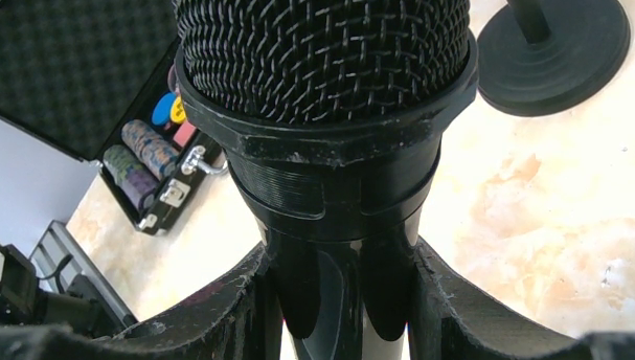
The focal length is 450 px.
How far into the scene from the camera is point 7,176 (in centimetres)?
74.9

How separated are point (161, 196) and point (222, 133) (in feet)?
1.56

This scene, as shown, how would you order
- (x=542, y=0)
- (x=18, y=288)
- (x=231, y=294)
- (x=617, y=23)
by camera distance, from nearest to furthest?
(x=231, y=294), (x=617, y=23), (x=542, y=0), (x=18, y=288)

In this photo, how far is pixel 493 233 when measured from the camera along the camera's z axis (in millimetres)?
292

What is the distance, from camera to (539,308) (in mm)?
254

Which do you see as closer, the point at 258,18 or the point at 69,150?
the point at 258,18

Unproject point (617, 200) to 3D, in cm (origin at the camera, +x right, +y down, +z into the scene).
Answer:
(17.7, 1.2, 24.9)

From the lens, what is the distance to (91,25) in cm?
66.2

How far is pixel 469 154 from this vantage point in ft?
1.08

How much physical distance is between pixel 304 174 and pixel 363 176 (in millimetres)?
10

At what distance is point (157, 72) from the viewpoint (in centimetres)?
69.3

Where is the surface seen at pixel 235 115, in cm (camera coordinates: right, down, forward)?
(-1.3, -1.0, 7.5)

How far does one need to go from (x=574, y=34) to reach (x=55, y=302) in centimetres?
57.2

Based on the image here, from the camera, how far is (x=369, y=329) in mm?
113

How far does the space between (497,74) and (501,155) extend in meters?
0.06

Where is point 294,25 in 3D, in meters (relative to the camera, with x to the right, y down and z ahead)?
(-0.003, -0.022, 0.066)

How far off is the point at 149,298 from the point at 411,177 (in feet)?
1.65

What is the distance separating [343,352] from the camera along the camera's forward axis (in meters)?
0.12

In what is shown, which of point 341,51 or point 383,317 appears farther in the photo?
point 383,317

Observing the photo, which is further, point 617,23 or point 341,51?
point 617,23

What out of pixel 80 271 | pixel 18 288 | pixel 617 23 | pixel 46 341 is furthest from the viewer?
pixel 80 271

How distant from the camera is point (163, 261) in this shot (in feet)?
1.76

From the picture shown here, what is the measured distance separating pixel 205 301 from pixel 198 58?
4.6cm
